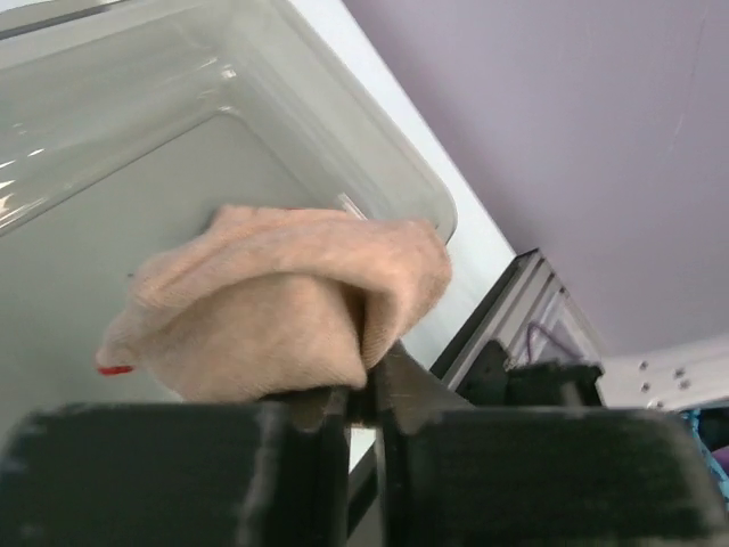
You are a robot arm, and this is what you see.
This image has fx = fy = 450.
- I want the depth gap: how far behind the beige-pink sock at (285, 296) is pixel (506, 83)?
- 0.530m
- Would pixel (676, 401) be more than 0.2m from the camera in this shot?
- yes
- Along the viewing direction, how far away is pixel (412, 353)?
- 0.496m
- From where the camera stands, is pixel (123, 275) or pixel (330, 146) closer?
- pixel (123, 275)
